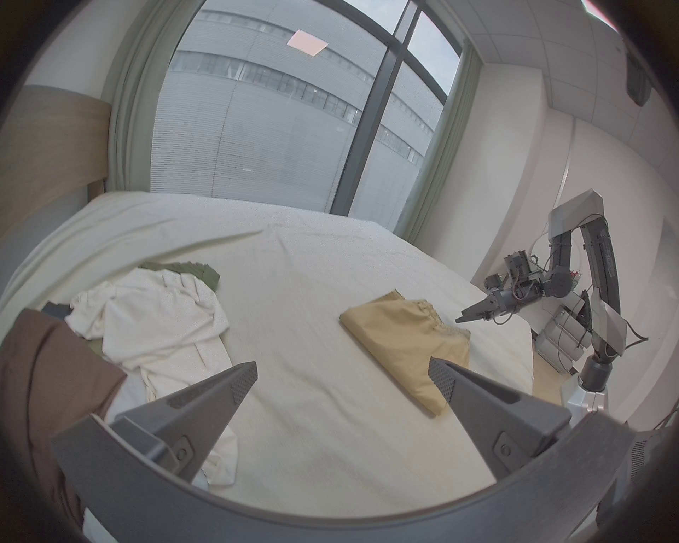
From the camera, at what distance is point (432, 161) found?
1.452m

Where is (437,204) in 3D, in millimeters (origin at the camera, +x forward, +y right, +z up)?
(1822, 1094, 765)

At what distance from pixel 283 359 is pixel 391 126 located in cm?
178.4

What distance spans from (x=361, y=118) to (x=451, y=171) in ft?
3.820

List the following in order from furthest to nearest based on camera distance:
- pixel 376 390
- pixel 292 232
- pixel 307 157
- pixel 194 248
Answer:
1. pixel 307 157
2. pixel 292 232
3. pixel 194 248
4. pixel 376 390

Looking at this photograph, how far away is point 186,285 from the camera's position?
241mm

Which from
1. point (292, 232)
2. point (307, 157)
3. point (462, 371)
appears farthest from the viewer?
point (307, 157)

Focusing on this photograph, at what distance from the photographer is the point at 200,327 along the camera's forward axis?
19.9 centimetres

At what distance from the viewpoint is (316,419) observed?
0.187 meters

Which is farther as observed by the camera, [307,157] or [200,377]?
[307,157]

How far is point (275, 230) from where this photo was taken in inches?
25.75

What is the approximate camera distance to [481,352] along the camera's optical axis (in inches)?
15.53

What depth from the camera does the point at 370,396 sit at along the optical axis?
0.238 metres

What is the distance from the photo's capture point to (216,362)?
0.184m

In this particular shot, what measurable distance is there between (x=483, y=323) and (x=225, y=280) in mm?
801

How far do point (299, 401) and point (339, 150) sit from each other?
151.9cm

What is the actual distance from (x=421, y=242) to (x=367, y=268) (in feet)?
5.472

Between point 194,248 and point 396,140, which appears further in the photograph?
point 396,140

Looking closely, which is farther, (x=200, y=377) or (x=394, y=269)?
(x=394, y=269)

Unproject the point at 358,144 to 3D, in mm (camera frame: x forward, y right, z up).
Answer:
(1217, 143, 983)

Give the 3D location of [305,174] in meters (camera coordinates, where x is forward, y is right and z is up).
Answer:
(1.215, -0.248, 0.708)

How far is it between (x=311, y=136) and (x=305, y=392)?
1409 mm

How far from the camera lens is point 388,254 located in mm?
867
